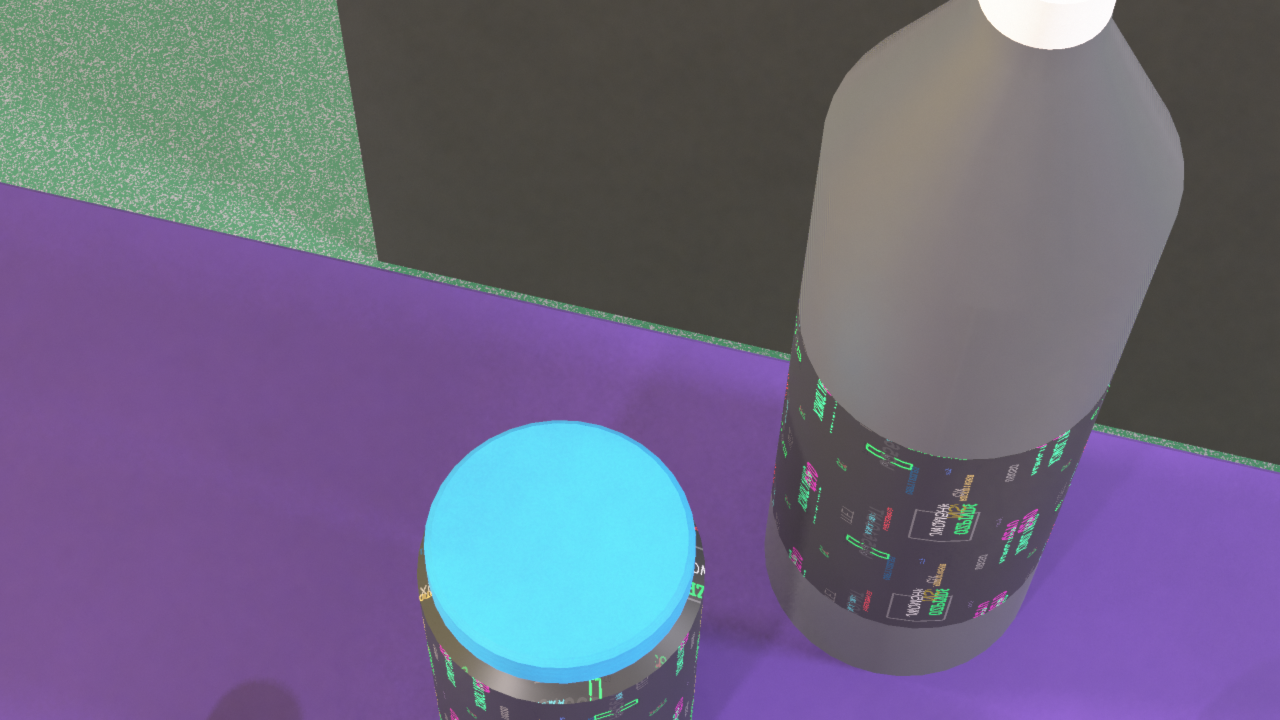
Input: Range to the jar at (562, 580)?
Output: ~618 mm.
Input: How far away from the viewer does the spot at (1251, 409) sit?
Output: ~1427 mm.
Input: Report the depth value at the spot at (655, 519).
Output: ~627 mm.
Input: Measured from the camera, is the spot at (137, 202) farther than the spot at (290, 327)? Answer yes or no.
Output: Yes.
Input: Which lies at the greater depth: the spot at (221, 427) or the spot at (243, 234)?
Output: The spot at (243, 234).
